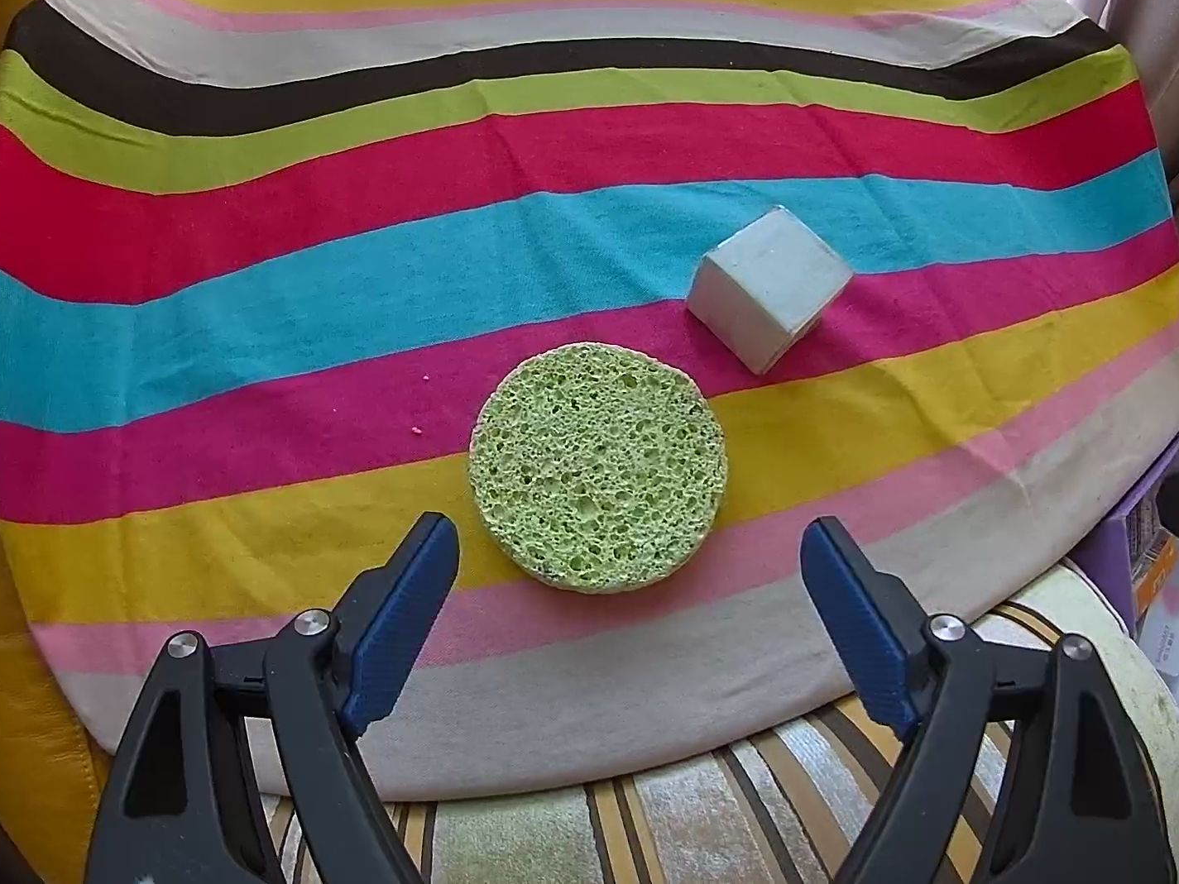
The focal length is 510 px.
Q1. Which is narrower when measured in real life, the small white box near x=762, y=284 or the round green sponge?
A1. the small white box

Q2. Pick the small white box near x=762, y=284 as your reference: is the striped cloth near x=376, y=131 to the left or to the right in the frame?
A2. left

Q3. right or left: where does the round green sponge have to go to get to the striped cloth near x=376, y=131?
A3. left

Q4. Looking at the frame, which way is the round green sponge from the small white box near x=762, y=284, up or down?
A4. down

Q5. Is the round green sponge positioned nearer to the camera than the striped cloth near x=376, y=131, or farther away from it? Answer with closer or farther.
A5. closer

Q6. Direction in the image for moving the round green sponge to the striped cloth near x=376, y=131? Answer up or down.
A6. up

